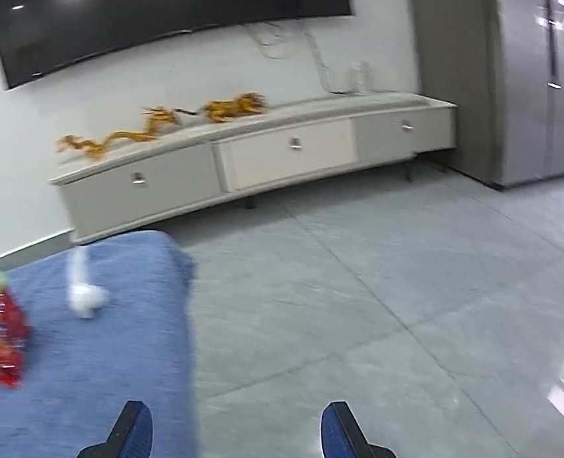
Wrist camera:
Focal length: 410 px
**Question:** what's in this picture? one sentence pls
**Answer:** A slightly blurry view of a living room with a low cabinet under a wall-mounted TV, a tiled floor, and a blue cloth-covered surface in the near left, with two dark gripper tips at the bottom.

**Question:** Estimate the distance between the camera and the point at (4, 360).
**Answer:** Approximately 0.30 m.

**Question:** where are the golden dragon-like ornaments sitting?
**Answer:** on top of the low cabinet

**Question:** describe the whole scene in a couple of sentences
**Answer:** It's an indoor room with shiny grey floor tiles and a long low cabinet with drawers against a pale wall. A big dark screen hangs above it, some cables run down the wall, and a tall grey appliance stands at the right. At the left there's a blue cloth-covered surface with a small white item and something shiny red on it.

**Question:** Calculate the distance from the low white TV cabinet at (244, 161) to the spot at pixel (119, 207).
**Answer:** Approximately 0.52 m.

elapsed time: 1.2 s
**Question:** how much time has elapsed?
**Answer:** 1.2 s have elapsed.

